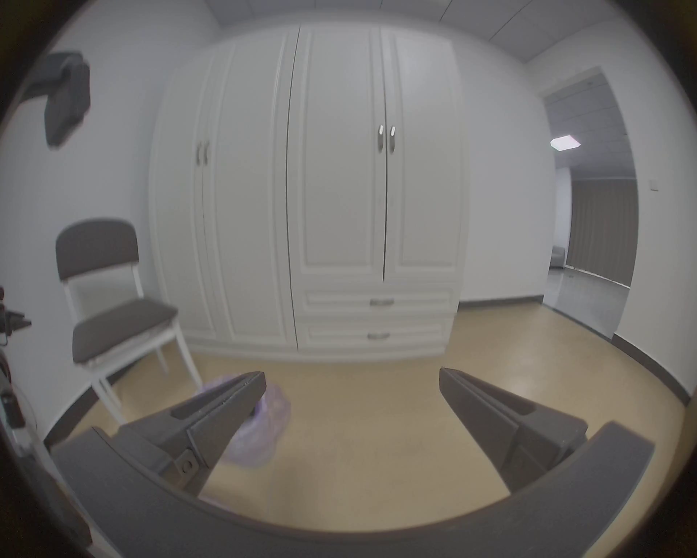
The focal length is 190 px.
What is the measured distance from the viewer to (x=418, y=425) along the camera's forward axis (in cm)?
56.5

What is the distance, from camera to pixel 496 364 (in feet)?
2.729

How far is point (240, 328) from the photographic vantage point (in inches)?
33.67

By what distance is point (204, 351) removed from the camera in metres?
0.898

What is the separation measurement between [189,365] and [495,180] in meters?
2.225

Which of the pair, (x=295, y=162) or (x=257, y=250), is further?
(x=257, y=250)

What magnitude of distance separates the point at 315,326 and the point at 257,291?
31.0 centimetres

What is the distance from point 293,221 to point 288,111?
0.471 m

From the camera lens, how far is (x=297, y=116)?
23.62 inches

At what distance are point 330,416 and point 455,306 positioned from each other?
75.8cm

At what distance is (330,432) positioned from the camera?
54.8 centimetres

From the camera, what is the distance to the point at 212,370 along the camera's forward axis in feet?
2.552

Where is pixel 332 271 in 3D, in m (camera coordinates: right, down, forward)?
(-0.064, -0.032, 0.788)

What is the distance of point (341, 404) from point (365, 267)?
0.574 metres

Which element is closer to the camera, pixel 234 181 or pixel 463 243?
pixel 234 181

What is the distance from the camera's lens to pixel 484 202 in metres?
1.248

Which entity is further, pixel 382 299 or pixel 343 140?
pixel 382 299

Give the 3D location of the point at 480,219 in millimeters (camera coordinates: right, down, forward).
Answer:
(1057, -473, 1286)

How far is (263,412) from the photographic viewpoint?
0.383 m

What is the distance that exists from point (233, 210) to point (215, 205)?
0.308ft

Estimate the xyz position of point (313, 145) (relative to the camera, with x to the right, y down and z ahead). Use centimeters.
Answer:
(-13.8, -52.6, 64.1)
